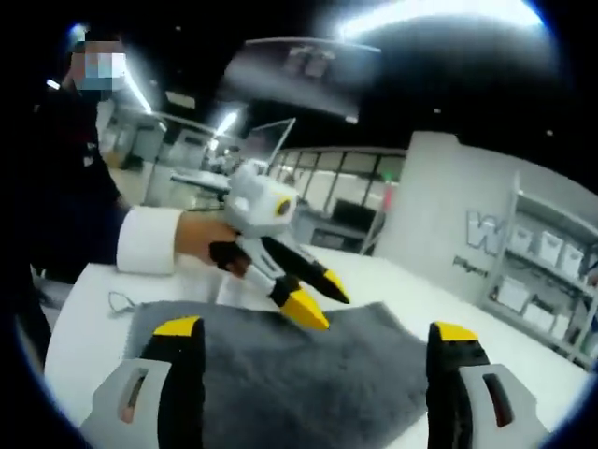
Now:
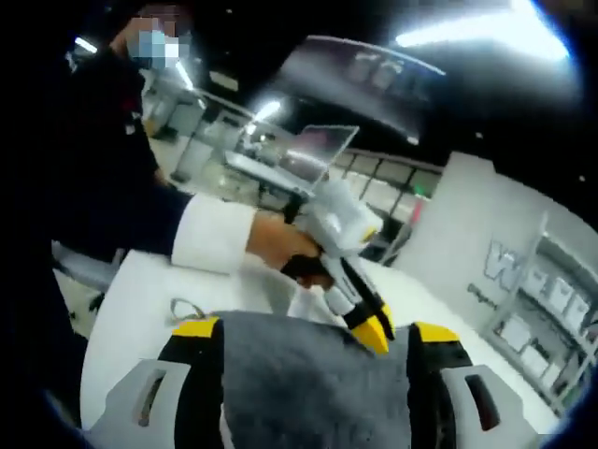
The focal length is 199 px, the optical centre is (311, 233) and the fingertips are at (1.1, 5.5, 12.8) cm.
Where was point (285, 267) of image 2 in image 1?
[214, 260]
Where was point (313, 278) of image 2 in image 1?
[239, 264]
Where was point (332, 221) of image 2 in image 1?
[241, 202]
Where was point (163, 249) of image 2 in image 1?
[109, 258]
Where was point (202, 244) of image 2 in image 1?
[138, 248]
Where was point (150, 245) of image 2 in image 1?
[99, 256]
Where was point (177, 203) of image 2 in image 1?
[117, 218]
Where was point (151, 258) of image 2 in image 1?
[103, 268]
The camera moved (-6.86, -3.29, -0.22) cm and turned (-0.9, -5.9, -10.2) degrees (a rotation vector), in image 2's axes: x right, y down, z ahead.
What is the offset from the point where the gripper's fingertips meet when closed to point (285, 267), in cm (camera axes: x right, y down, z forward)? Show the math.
Same point in image 1: (214, 260)
Lens distortion: too large to triangulate
Depth ≈ 24.6 cm
Right of the camera = (x − centre x) × depth / focal length = (285 − 311) × 24.6 / 199 = -3.2 cm
Down from the camera = (y − centre y) × depth / focal length = (267 − 233) × 24.6 / 199 = 4.2 cm
Offset = (right, down, depth) − fingertips = (-3.2, 4.2, 24.6) − (1.1, 5.5, 12.8) = (-4.3, -1.3, 11.8) cm
Would closing now pinch that exact spot? no
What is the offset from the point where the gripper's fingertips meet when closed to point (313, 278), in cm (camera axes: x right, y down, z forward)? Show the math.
Same point in image 1: (239, 264)
Lens distortion: too large to triangulate
Depth ≈ 22.5 cm
Right of the camera = (x − centre x) × depth / focal length = (313 − 311) × 22.5 / 199 = 0.2 cm
Down from the camera = (y − centre y) × depth / focal length = (278 − 233) × 22.5 / 199 = 5.1 cm
Offset = (right, down, depth) − fingertips = (0.2, 5.1, 22.5) − (1.1, 5.5, 12.8) = (-0.9, -0.4, 9.7) cm
Would closing now pinch that exact spot? no
